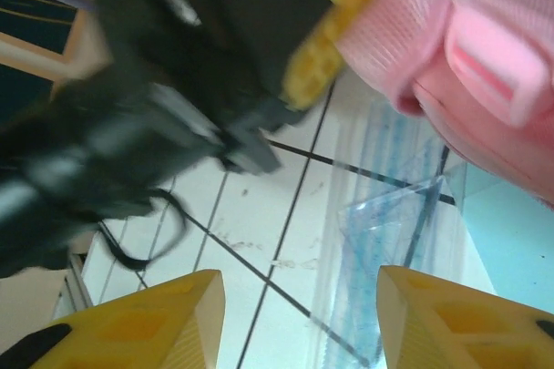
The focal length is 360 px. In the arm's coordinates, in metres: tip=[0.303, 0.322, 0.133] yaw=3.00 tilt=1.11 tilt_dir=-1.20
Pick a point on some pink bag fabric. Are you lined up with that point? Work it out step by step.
Pink bag fabric: at (468, 38)
Going straight down, the gripper lands at: (474, 299)
Error right in the image ≈ 0.048 m
Error up in the image ≈ 0.069 m
Image right, in the arm's axes = (cos(yaw), sin(yaw)) = (cos(3.00), sin(3.00)) = (-0.990, 0.141)
Image up, in the arm's axes = (-sin(yaw), cos(yaw)) = (-0.141, -0.990)
Move = error right × image right + error up × image up = 0.048 × (-0.990, 0.141) + 0.069 × (-0.141, -0.990) = (-0.057, -0.062) m
Goal = tip + move = (0.303, 0.322) + (-0.057, -0.062) = (0.246, 0.260) m
Distance to move = √((-0.057)² + (-0.062)²) = 0.084 m
Lined up (within 0.02 m)? 0.084 ≥ 0.02, so no
